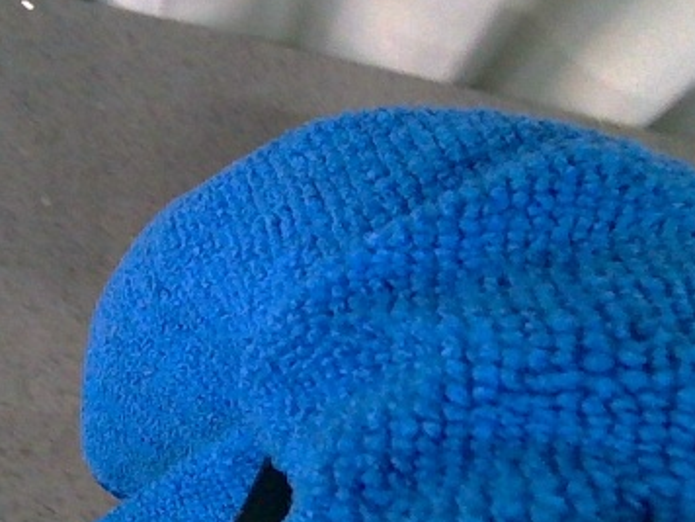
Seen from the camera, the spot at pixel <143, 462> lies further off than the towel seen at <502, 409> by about 6.4 centimeters.
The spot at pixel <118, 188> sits 46.7 centimeters from the camera.
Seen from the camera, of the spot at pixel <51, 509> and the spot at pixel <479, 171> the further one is the spot at pixel <51, 509>.
